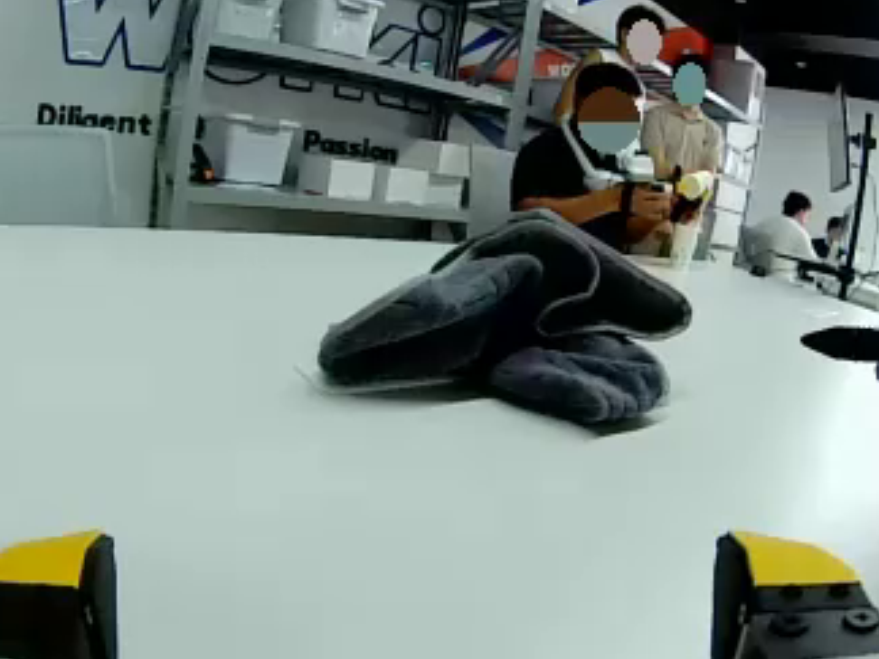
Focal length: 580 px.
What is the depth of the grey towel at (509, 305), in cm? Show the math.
Real span ≈ 15.0 cm
Opposite edges: (495, 392), (525, 216)
Apparent span = √((525 − 495)² + (392 − 216)²) = 179 px
Distance from the camera = focal length × real span ÷ apparent span = 580 × 15.0 ÷ 179 = 48.6 cm
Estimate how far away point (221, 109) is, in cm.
265.4
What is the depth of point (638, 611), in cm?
21.3
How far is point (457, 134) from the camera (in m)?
3.711
